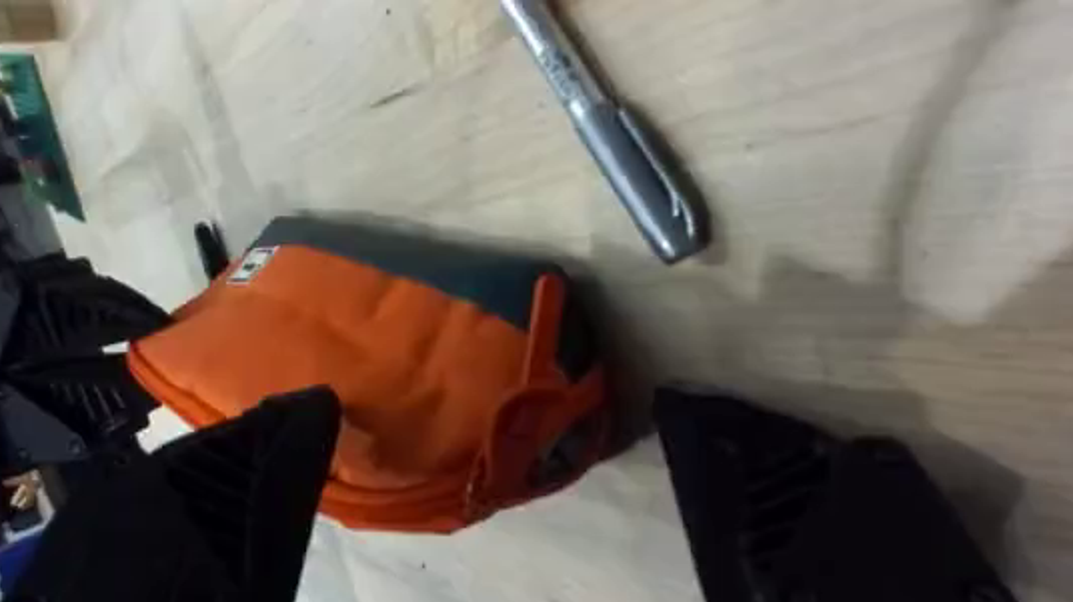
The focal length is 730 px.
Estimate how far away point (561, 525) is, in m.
0.280
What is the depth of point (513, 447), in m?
0.186
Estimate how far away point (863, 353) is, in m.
0.165
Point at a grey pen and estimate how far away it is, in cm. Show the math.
Location: (657, 193)
Endpoints: (581, 138), (626, 108)
Size in pixels = sqrt((626 - 581)^2 + (138 - 108)^2) = 54 px
True size ≈ 1.3 cm
Distance from the camera = focal length * true size / size in pixels = 730 * 1.3 / 54 = 17.6 cm
